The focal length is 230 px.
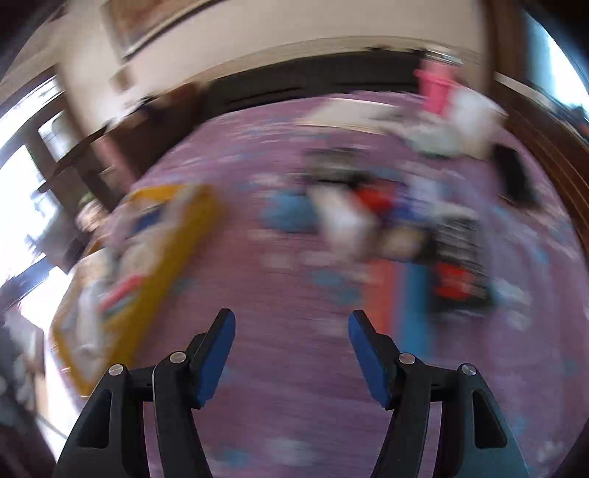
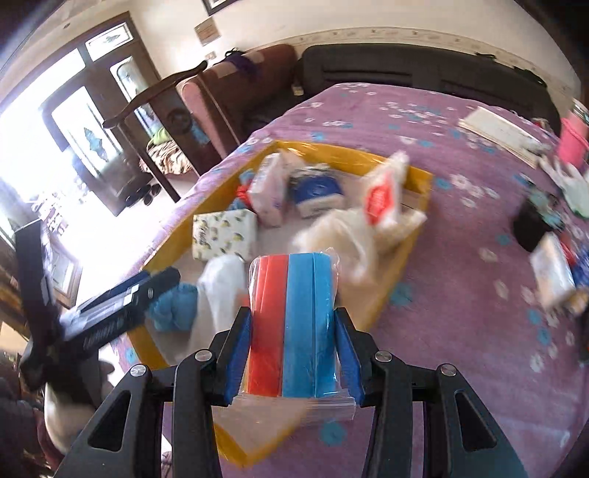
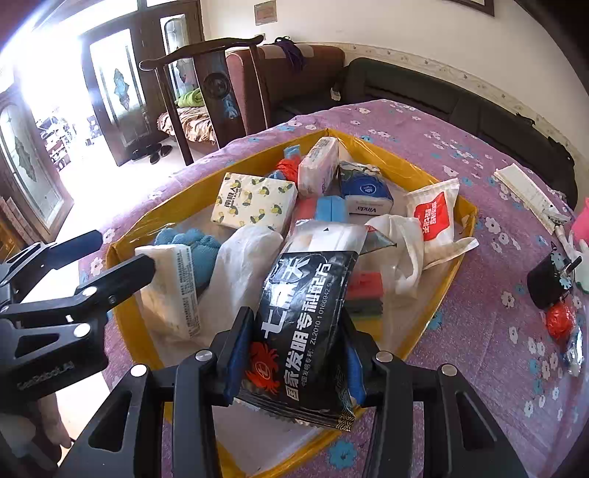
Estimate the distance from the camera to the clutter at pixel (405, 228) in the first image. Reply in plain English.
It's roughly 0.17 meters from the lens.
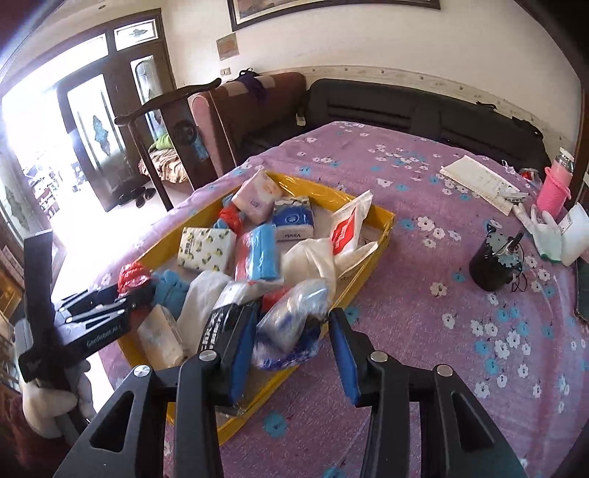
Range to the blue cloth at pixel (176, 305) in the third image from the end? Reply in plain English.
Around 0.19 meters.
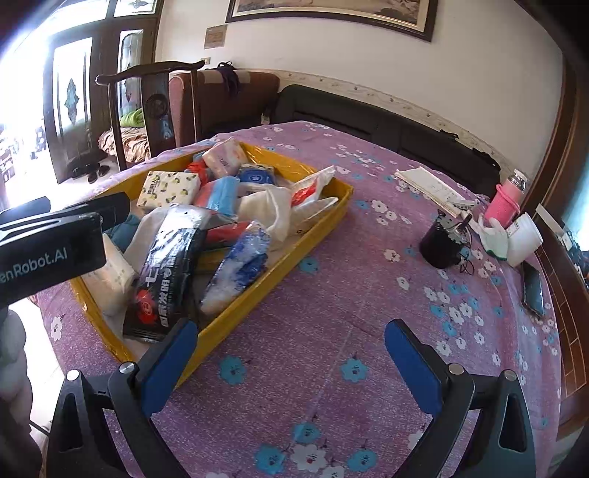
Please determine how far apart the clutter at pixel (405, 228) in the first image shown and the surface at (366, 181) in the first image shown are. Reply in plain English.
Best guess: 0.09 meters.
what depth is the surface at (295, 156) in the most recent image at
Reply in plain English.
Close to 0.44 meters.
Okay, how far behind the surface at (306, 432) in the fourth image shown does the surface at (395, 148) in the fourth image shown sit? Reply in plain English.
Just about 0.35 meters.
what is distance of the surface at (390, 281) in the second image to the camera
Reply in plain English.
It's about 0.15 meters away.
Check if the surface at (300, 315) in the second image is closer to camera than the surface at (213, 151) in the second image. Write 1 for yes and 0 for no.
1
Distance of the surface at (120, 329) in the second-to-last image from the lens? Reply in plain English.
The camera is 0.14 meters from the surface at (120, 329) in the second-to-last image.
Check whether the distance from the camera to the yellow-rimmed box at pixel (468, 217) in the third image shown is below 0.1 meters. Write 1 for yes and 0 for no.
0
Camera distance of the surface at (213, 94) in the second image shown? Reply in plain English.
It's roughly 0.69 meters from the lens.
